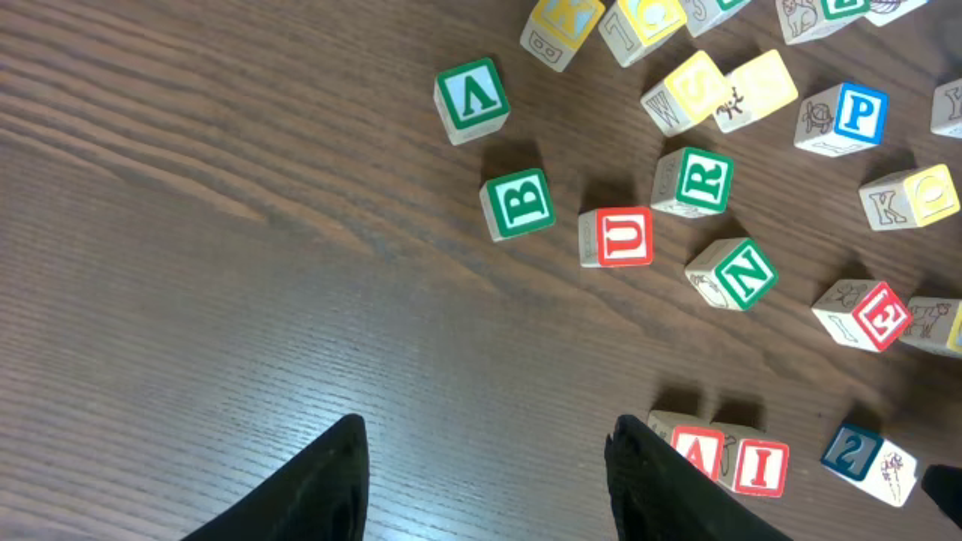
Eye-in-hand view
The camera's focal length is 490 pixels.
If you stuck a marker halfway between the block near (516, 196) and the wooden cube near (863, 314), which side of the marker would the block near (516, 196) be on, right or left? left
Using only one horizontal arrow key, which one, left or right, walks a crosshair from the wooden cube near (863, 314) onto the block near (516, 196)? left
